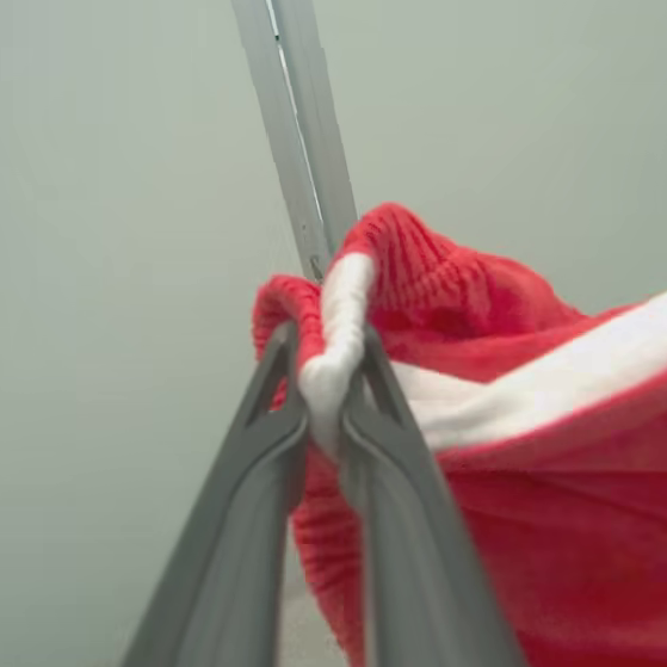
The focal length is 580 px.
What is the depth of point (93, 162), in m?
0.540
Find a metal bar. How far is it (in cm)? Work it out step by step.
Pixel: (308, 96)
Endpoints: (256, 88), (326, 71)
Size in pixels = sqrt((326 - 256)**2 + (88 - 71)**2) = 72 px
Physical size ~ 7.4 cm
Depth = focal length * physical size / size in pixels = 580 * 7.4 / 72 = 59.6 cm
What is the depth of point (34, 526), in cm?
62.2
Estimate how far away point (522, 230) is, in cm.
70.4
